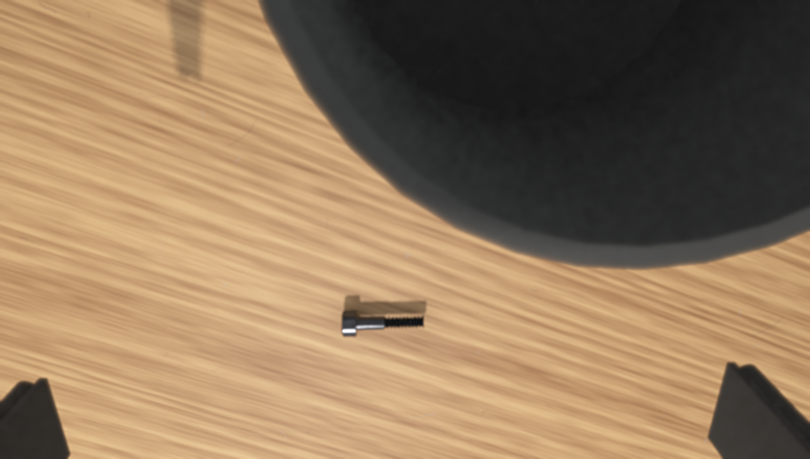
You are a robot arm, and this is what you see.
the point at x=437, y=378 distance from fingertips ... 3.3 inches
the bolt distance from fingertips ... 2.6 inches
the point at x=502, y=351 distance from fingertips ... 3.3 inches
